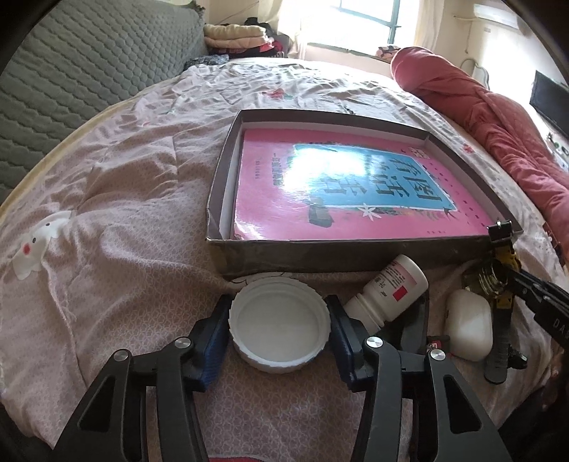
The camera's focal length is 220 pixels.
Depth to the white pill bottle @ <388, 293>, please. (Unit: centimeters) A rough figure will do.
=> The camera is 10 cm from the white pill bottle @ <388, 293>.
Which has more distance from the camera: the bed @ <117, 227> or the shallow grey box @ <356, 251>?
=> Looks like the bed.
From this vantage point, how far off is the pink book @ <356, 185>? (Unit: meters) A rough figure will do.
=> I'd estimate 0.19 m.
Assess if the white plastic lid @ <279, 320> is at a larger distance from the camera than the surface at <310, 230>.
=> No.
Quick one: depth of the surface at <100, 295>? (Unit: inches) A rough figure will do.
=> It's about 4 in away.
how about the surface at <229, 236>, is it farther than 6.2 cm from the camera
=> Yes.
